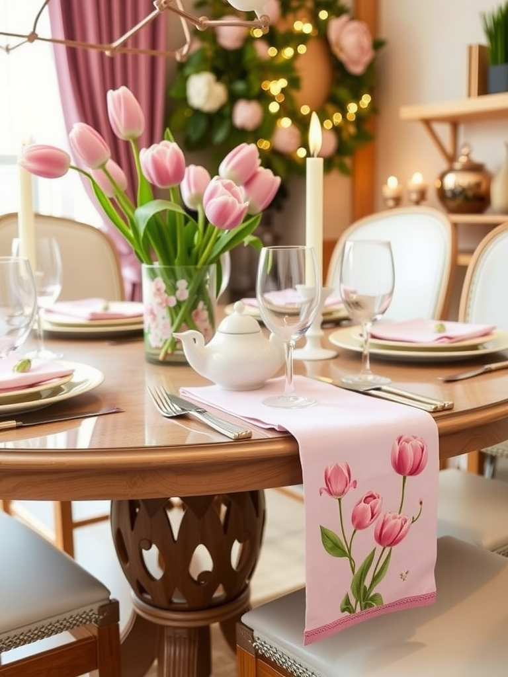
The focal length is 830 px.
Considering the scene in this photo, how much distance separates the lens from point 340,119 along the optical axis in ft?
12.5

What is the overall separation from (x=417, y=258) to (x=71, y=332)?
102cm

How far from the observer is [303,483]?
3.13 ft

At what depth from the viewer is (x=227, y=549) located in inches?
63.3

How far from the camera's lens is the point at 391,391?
118cm

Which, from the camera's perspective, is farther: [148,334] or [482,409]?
[148,334]

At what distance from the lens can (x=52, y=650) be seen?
1.24 metres

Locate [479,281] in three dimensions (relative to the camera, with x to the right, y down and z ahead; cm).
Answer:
(56, -14, 207)

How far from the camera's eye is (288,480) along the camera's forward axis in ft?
3.23

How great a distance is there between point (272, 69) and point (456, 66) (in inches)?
32.6

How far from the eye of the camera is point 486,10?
3492mm

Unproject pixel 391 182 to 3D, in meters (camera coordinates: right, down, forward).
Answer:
(0.60, -0.69, 3.63)

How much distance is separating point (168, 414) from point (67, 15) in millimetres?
2653

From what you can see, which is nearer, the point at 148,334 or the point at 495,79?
the point at 148,334

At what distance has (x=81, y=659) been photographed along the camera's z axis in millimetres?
1271

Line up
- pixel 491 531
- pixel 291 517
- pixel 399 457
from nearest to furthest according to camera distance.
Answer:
pixel 399 457, pixel 491 531, pixel 291 517

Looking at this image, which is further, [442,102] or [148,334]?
[442,102]

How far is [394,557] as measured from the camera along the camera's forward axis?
1.04 metres

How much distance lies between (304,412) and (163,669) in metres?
0.80

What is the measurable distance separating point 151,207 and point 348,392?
1.43ft

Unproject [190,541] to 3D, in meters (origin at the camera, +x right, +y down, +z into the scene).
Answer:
(-0.12, 0.38, 1.56)

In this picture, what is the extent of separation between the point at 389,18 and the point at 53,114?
1686 mm

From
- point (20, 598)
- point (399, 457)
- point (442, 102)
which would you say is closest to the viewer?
point (399, 457)
